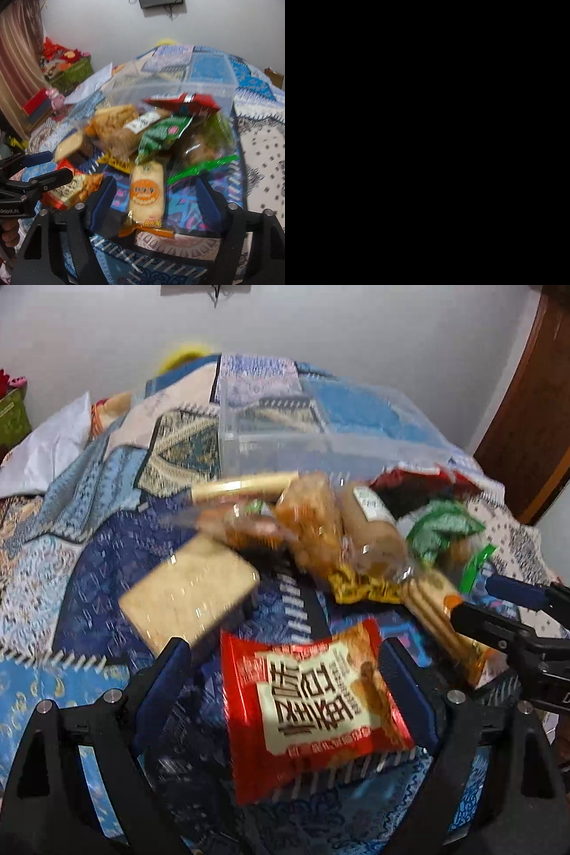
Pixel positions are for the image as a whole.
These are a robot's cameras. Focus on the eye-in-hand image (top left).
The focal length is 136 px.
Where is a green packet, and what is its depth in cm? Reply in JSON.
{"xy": [161, 136], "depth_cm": 12.9}
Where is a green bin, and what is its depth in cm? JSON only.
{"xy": [71, 72], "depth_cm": 113.7}
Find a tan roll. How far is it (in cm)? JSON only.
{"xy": [134, 129], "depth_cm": 17.0}
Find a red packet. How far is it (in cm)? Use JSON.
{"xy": [183, 103], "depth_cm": 14.1}
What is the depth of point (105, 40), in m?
1.125
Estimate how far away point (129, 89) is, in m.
0.232
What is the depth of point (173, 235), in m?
0.111
